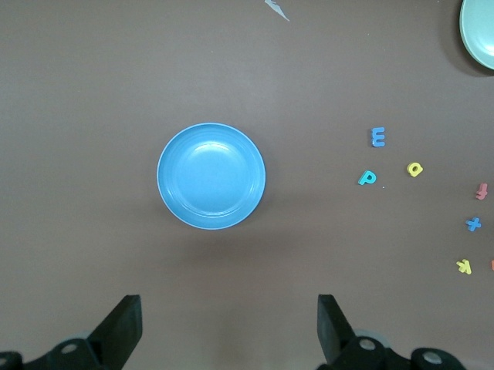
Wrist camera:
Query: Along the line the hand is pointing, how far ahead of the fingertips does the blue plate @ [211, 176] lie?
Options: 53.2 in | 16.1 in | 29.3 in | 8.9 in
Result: 16.1 in
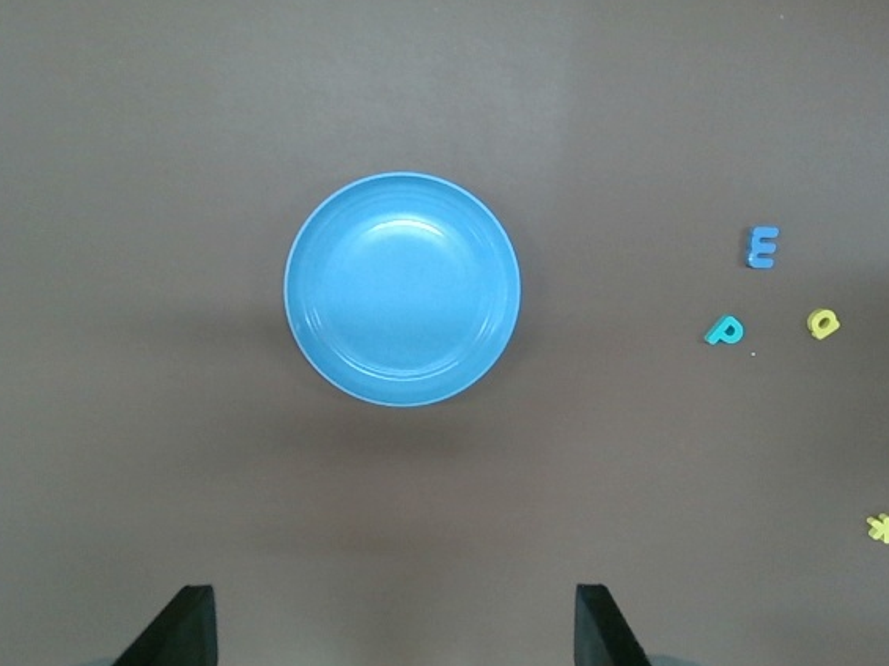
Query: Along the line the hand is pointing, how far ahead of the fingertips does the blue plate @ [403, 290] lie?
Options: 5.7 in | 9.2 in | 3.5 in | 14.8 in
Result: 14.8 in
